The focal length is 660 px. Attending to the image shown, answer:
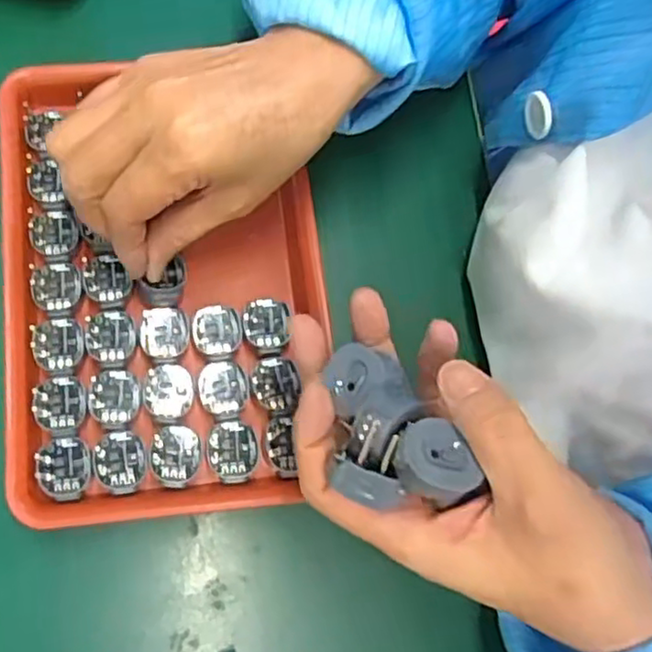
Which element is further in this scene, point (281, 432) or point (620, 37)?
point (281, 432)

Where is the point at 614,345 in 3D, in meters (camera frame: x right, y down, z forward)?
(0.109, 0.007, 0.286)

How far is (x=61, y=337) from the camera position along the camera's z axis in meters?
0.31

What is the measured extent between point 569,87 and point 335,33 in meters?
0.10

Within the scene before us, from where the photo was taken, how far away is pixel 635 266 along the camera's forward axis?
276 mm

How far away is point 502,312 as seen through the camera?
0.33m

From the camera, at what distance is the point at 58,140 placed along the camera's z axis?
0.27 metres

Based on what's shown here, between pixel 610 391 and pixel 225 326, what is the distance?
0.564 feet

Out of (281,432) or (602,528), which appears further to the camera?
(281,432)

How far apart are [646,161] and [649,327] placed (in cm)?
6.1

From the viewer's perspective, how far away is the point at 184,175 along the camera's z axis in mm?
261

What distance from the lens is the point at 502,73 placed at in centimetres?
39.9

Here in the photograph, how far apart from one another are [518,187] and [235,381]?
0.16 metres

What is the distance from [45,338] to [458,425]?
0.643 feet

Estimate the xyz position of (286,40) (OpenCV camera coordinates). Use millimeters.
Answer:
(-20, -127, 296)

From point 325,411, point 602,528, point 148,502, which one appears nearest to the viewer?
point 602,528

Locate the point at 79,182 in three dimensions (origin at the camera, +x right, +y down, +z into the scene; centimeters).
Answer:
(-10.8, -6.2, 27.1)

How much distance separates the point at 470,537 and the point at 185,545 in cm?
13.7

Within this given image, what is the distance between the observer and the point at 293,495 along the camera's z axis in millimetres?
305

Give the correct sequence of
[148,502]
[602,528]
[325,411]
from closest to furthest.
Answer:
1. [602,528]
2. [325,411]
3. [148,502]

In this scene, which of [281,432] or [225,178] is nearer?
[225,178]

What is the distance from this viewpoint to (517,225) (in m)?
0.31

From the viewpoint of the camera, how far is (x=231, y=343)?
12.93 inches
